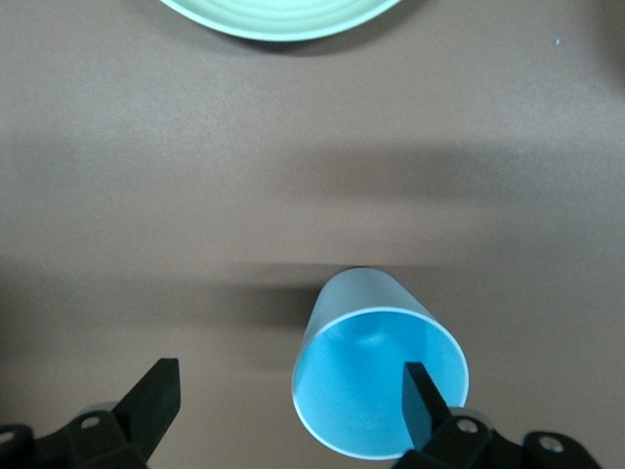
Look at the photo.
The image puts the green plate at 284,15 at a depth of 194mm.
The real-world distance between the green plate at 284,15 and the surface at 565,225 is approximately 203mm.
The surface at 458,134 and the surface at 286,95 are 101mm apart.
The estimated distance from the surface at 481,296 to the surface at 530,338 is 47mm.
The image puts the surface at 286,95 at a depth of 212mm.
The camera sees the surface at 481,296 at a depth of 242mm.
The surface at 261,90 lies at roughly 211mm from the camera.
